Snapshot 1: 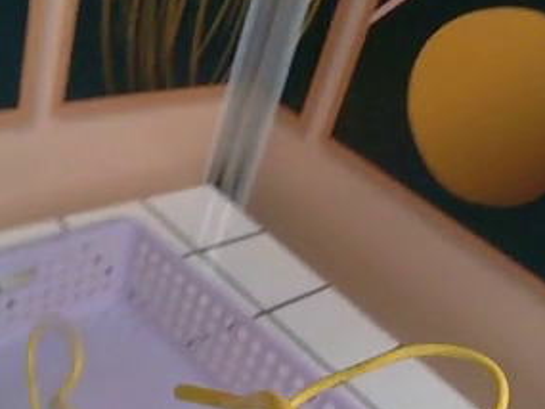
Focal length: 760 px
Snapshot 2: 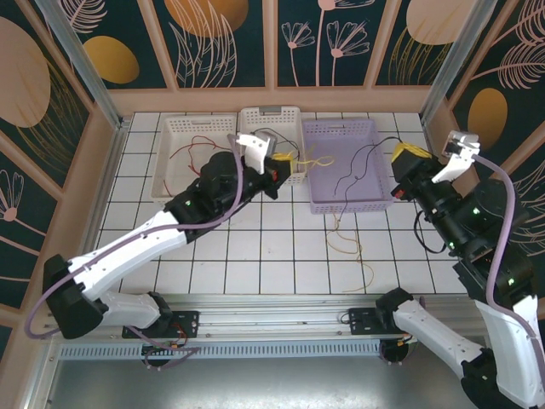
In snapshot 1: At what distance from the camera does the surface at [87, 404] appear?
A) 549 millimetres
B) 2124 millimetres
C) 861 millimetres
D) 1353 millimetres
A
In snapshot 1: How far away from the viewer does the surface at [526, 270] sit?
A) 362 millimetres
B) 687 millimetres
B
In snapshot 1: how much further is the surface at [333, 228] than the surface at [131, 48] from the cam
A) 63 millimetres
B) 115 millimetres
B
